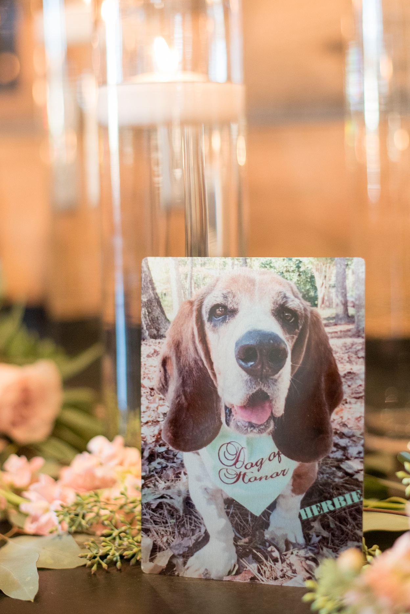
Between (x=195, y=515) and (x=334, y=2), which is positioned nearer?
(x=195, y=515)

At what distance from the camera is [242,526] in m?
0.37

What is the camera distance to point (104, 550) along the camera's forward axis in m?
0.40

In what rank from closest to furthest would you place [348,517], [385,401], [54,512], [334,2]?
[348,517]
[54,512]
[385,401]
[334,2]

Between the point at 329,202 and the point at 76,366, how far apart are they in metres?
0.32

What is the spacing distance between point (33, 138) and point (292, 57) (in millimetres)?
425

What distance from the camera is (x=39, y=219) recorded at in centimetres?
109

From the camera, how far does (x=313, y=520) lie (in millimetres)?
367

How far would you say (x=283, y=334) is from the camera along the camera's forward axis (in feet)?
1.22

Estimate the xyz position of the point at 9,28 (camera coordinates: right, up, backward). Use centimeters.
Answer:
(-28, 39, -106)

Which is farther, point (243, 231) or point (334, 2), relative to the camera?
point (334, 2)

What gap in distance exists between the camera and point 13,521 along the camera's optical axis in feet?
1.47

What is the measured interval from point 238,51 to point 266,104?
0.32m

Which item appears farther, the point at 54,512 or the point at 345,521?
the point at 54,512

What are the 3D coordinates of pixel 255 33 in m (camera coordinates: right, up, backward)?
(0.05, 0.29, -0.80)

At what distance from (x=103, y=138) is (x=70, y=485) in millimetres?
225

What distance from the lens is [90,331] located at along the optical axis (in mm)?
816

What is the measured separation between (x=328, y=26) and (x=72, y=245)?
1.14ft

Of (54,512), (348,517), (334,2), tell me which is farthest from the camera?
(334,2)

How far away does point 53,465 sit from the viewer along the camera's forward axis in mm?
532

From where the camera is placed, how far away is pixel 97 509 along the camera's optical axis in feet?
1.38

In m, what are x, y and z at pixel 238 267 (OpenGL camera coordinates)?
(0.02, 0.02, -0.38)

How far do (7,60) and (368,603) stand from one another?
38.0 inches
